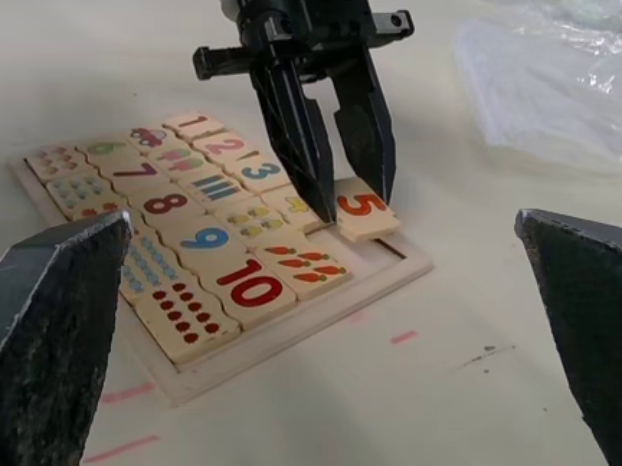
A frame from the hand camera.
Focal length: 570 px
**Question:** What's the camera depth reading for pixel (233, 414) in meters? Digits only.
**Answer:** 0.183

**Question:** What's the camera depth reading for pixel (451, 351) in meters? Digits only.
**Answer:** 0.214

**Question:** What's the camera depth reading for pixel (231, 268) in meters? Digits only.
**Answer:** 0.235

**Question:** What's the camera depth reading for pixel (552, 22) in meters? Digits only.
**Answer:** 0.569

